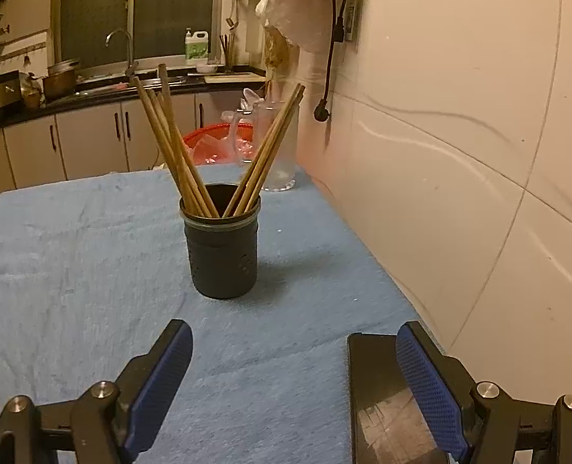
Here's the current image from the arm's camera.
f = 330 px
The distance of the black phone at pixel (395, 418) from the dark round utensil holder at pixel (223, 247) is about 21.8 centimetres.
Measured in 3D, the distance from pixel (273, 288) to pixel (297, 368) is 11.1 centimetres.
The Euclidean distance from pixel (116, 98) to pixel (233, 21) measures 85.3 centimetres.
